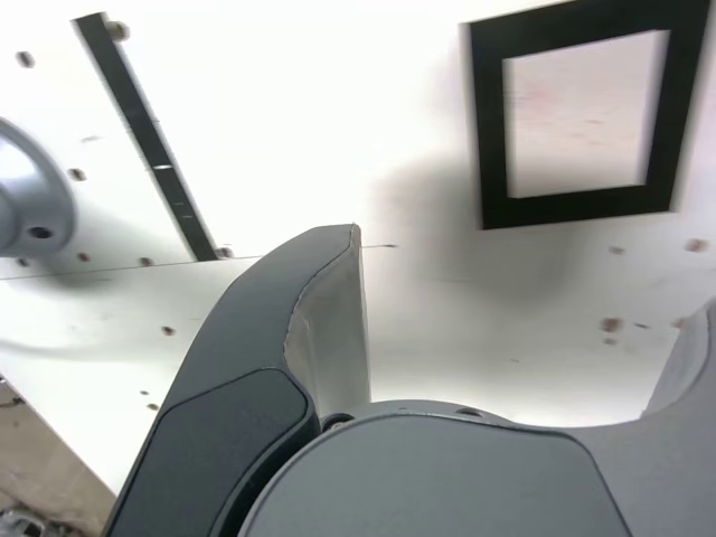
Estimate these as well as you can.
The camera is 22.4 centimetres above the table.
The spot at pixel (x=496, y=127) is 0.0 centimetres above the table.
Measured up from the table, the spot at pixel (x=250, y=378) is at 17.9 centimetres.
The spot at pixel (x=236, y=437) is 19.0 centimetres above the table.
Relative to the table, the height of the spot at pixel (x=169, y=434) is 19.0 centimetres.
